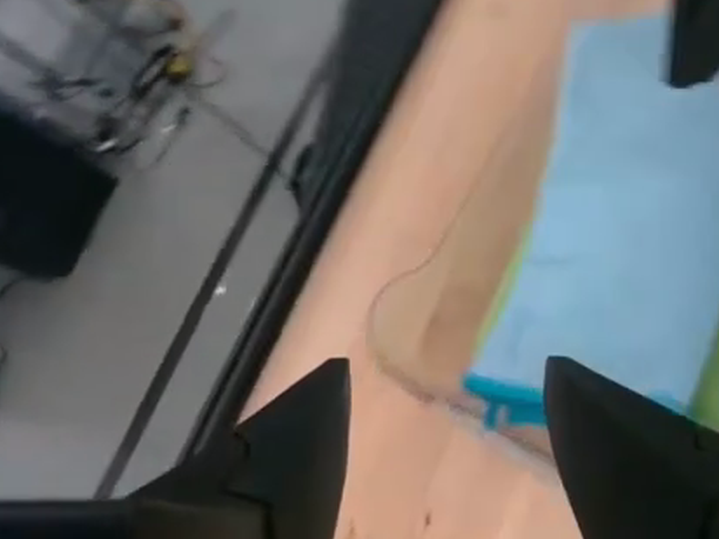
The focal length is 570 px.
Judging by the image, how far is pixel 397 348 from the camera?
0.37m

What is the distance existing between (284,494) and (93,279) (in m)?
2.35

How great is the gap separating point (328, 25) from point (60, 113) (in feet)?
4.79

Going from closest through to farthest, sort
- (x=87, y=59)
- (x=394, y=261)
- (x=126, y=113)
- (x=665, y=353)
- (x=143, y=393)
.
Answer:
1. (x=665, y=353)
2. (x=394, y=261)
3. (x=143, y=393)
4. (x=126, y=113)
5. (x=87, y=59)

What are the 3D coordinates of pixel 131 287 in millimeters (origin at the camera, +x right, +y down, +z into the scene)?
(-802, 67, 2043)

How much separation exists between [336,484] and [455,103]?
1.252 ft

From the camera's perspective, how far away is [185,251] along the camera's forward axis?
196.1 centimetres

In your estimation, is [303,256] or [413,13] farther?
[413,13]

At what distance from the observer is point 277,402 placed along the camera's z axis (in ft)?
0.28

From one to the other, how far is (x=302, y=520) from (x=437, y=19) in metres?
0.48

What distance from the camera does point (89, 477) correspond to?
1773mm

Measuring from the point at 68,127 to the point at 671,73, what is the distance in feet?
8.84

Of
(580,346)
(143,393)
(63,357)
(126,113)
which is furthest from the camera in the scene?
(126,113)

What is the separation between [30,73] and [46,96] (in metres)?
0.14

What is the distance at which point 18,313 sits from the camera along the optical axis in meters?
2.38

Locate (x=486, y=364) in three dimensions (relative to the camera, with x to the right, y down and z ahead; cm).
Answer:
(5.6, 4.2, 24.4)

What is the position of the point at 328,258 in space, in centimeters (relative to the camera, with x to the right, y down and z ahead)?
(-2.3, -0.8, 43.4)

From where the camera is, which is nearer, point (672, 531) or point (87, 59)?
point (672, 531)

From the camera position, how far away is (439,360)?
1.146ft

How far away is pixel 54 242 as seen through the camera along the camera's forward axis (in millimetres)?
2200

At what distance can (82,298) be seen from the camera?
2179 mm

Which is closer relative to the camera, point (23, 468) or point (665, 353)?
point (665, 353)

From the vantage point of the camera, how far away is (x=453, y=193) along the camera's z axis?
395 mm
